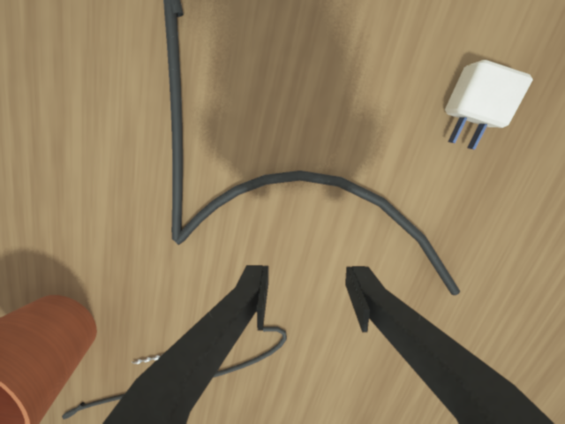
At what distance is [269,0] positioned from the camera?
0.535 feet

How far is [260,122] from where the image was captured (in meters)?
0.184

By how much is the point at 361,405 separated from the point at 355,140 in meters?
0.234

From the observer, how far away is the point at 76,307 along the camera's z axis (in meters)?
0.234

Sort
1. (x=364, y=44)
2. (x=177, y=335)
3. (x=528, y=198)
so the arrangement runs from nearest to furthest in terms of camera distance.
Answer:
1. (x=364, y=44)
2. (x=528, y=198)
3. (x=177, y=335)

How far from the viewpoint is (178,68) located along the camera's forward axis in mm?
173

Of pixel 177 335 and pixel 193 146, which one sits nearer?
pixel 193 146

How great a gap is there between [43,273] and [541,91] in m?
0.378

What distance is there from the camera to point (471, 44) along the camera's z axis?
164mm

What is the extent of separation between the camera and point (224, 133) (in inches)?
7.41

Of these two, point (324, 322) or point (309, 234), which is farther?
point (324, 322)

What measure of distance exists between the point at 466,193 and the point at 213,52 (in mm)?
188

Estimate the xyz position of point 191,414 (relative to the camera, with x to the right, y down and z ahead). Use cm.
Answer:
(-8.8, 19.6, 27.3)

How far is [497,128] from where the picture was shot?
0.177 meters

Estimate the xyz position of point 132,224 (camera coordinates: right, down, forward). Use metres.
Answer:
(-0.113, 0.010, 0.213)

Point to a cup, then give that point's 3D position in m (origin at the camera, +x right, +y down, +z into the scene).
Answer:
(41,355), at (-0.162, 0.097, 0.190)

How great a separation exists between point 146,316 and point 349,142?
0.215 meters

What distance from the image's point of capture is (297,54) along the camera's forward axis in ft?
0.560

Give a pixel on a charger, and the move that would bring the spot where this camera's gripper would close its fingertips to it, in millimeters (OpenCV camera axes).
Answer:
(485, 97), offset (99, -94, 12)
